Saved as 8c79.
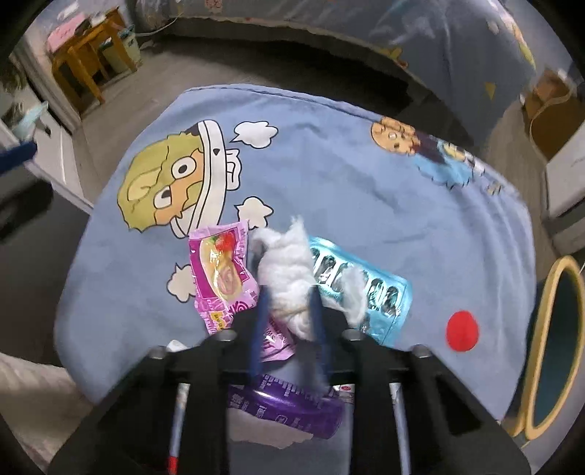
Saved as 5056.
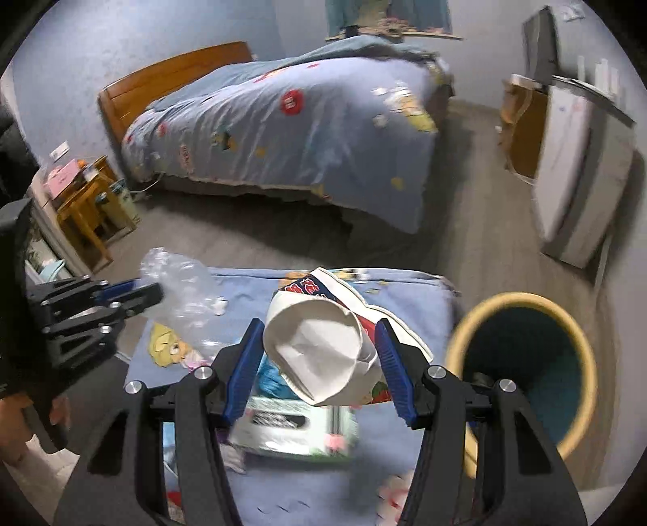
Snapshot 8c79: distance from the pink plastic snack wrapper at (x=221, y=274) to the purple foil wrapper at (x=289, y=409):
4.0 inches.
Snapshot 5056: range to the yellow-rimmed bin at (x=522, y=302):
10.6 inches.
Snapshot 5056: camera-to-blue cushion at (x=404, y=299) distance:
13.5 inches.
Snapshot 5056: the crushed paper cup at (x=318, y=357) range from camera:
4.2 inches.
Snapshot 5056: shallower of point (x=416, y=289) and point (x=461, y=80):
Point (x=416, y=289).
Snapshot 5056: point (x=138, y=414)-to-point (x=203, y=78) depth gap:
50.3 inches.
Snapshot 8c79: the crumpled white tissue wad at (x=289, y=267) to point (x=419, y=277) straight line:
4.3 inches.
